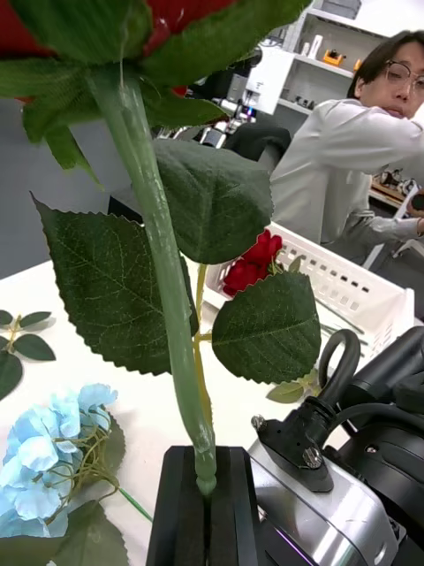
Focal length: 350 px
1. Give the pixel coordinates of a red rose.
(257, 262)
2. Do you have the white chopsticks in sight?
no
